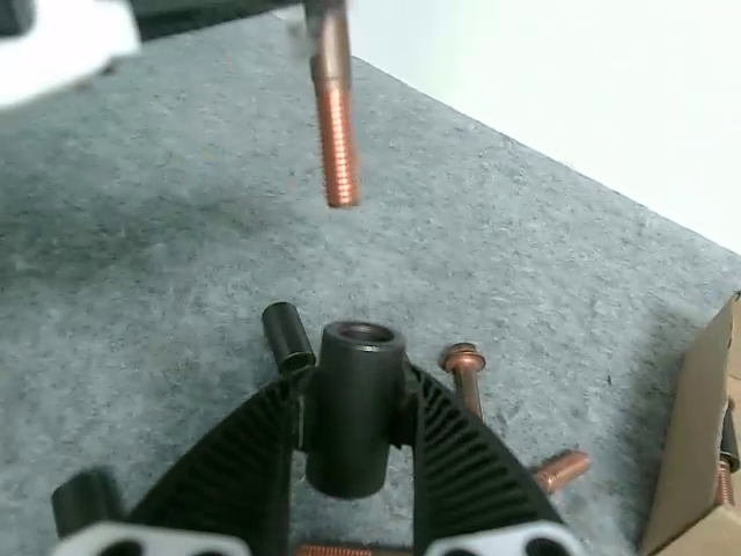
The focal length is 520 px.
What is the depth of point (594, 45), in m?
0.410
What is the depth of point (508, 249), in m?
0.351
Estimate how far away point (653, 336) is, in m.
0.314
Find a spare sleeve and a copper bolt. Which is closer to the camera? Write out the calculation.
Spare sleeve: pixel (287, 336), depth ~ 24.2 cm
Copper bolt: pixel (337, 129), depth ~ 13.7 cm
Depths: 13.7 < 24.2
Closer to the camera: copper bolt
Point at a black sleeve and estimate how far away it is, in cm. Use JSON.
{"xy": [350, 423], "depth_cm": 11.4}
